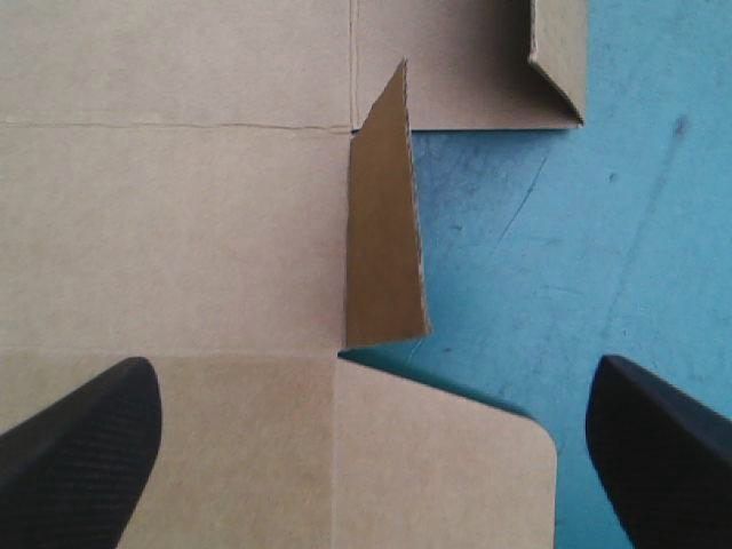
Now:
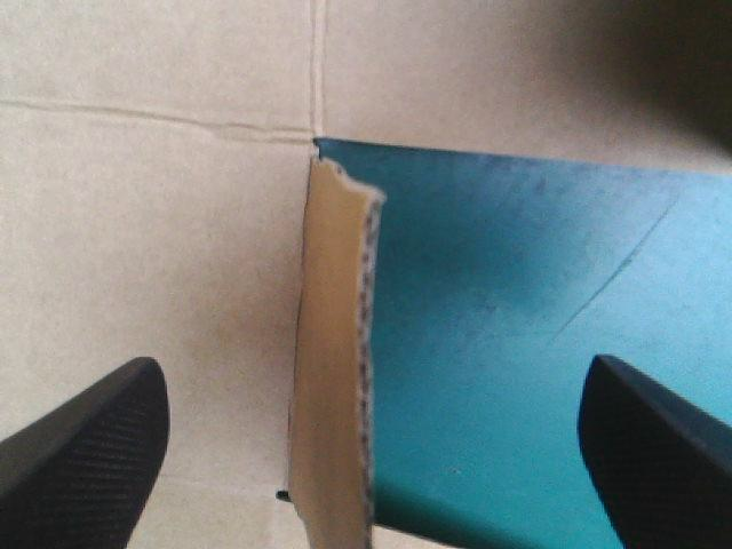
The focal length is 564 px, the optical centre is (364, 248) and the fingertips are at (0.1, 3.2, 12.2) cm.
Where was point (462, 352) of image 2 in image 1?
[446, 260]
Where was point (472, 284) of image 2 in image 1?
[446, 213]
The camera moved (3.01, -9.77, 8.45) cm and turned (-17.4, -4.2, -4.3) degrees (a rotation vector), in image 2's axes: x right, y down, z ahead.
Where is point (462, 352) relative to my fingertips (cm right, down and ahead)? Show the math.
In image 1: (446, 260)
Lens distortion: small
Corrected for the turn = (446, 260) rotated by (17.4, 4.2, 4.3) degrees = (499, 92)
Parallax in y = 92 − 352 = -260 px
Pixels from centre = 92 − 248 = -156 px
Depth = (focal length × move down − pixels from centre × move ahead) / parallax = (564 × (-9.77) − (-156) × 8.45) / (-260) = (-5510.28 − (-1318.2)) / (-260) = -4192.08 / (-260) = 16.1 cm
Right of the camera = (x − centre x) × depth / focal length = (462 − 364) × 16.1 / 564 = 2.8 cm
Down from the camera = (y − centre y) × depth / focal length = (352 − 248) × 16.1 / 564 = 3.0 cm
From the fingertips = (right, down, depth) − fingertips = (2.8, 3.0, 16.1) − (0.1, 3.2, 12.2) = (2.7, -0.2, 3.9) cm
Is that point where the fingertips would close? no
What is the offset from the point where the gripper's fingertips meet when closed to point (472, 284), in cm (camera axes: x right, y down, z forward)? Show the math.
In image 1: (446, 213)
Lens distortion: small
Corrected for the turn = (446, 213) rotated by (17.4, 4.2, 4.3) degrees = (505, 39)
Parallax in y = 39 − 284 = -245 px
Pixels from centre = 39 − 248 = -209 px
Depth = (focal length × move down − pixels from centre × move ahead) / parallax = (564 × (-9.77) − (-209) × 8.45) / (-245) = (-5510.28 − (-1766.05)) / (-245) = -3744.23 / (-245) = 15.3 cm
Right of the camera = (x − centre x) × depth / focal length = (472 − 364) × 15.3 / 564 = 2.9 cm
Down from the camera = (y − centre y) × depth / focal length = (284 − 248) × 15.3 / 564 = 1.0 cm
From the fingertips = (right, down, depth) − fingertips = (2.9, 1.0, 15.3) − (0.1, 3.2, 12.2) = (2.8, -2.2, 3.1) cm
Is that point where the fingertips would close? no
